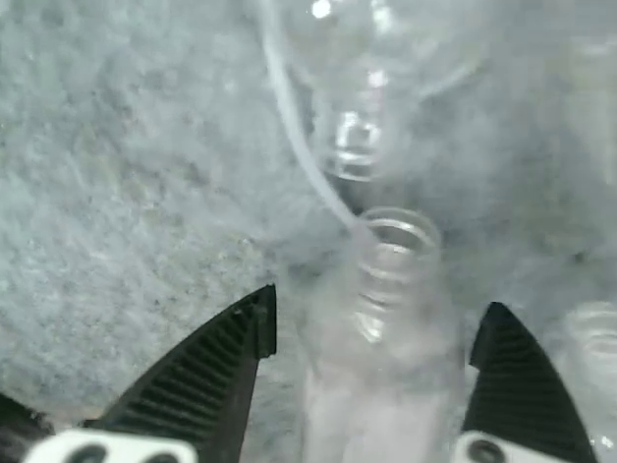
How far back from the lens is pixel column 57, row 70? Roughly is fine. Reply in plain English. The image puts pixel column 57, row 70 at a depth of 4 inches.
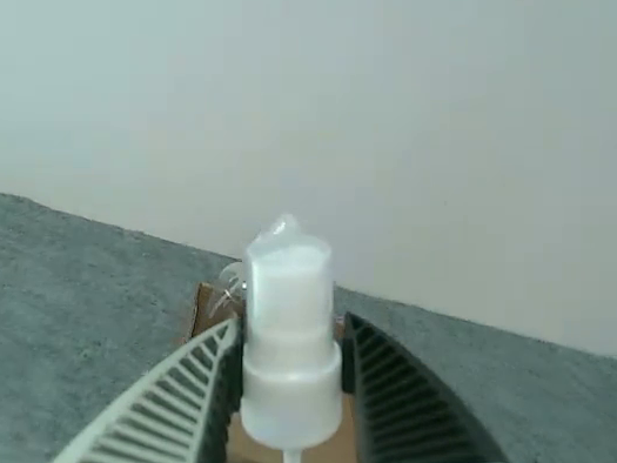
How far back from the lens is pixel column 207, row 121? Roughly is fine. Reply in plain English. The image puts pixel column 207, row 121 at a depth of 22 inches.
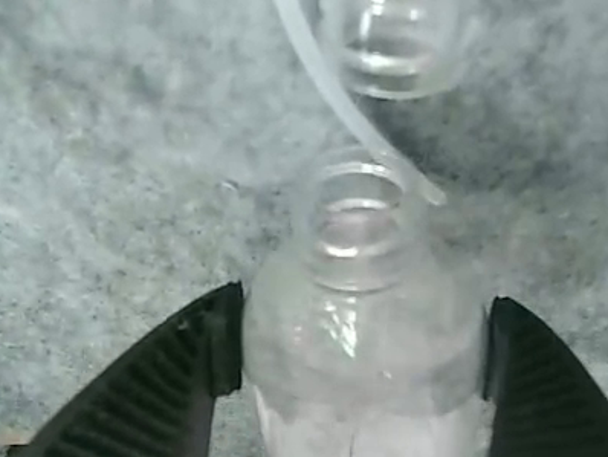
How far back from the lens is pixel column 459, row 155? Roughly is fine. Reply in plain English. The image puts pixel column 459, row 155 at a depth of 5 inches.
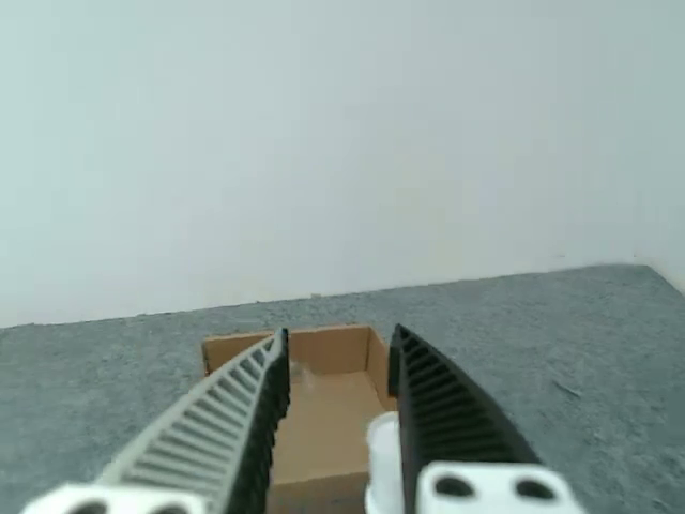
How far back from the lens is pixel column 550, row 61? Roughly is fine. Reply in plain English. The image puts pixel column 550, row 61 at a depth of 21 inches.
